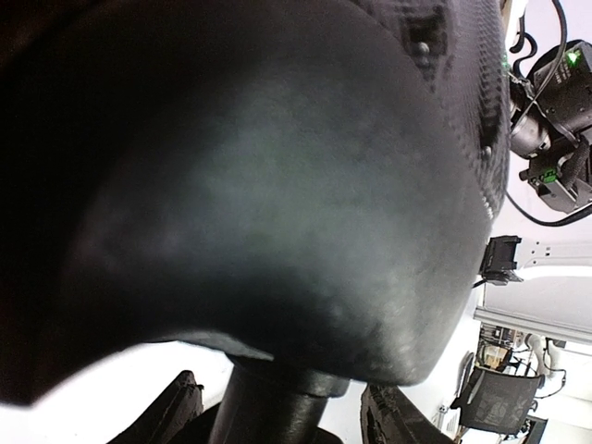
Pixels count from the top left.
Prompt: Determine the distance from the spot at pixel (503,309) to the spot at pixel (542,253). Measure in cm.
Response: 41 cm

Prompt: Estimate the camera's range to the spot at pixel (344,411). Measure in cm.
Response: 39 cm

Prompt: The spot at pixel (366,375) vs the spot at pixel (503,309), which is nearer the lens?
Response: the spot at pixel (366,375)

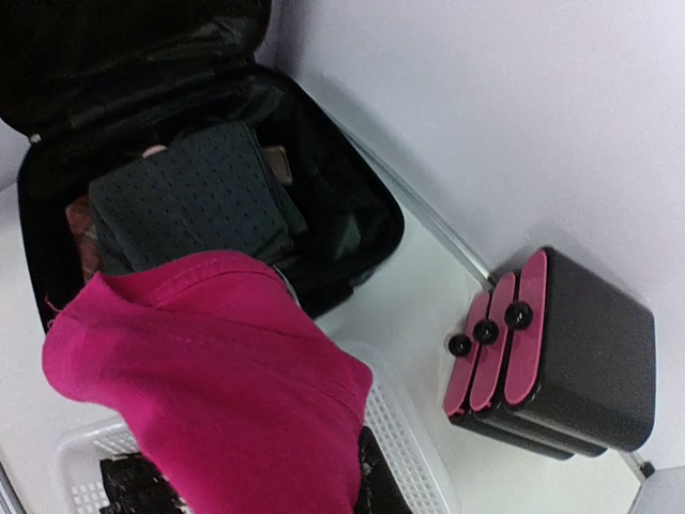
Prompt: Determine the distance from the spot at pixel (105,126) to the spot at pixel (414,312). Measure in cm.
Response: 50 cm

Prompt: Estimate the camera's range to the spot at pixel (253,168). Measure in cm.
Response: 45 cm

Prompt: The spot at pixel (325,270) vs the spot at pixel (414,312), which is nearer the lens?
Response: the spot at pixel (325,270)

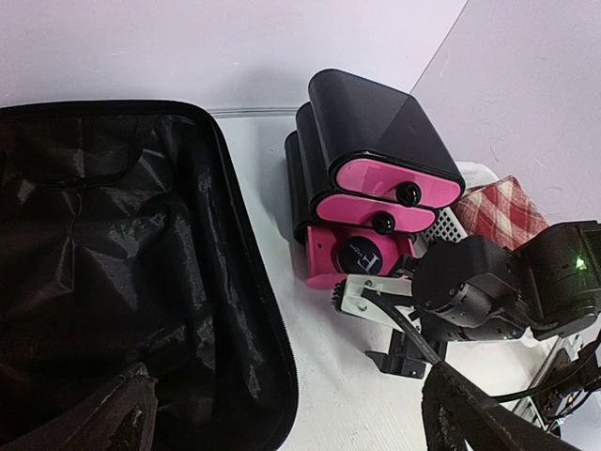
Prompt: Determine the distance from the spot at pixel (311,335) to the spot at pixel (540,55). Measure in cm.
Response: 74 cm

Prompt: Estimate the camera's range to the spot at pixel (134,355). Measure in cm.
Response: 27 cm

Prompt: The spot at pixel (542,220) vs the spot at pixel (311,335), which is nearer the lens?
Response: the spot at pixel (311,335)

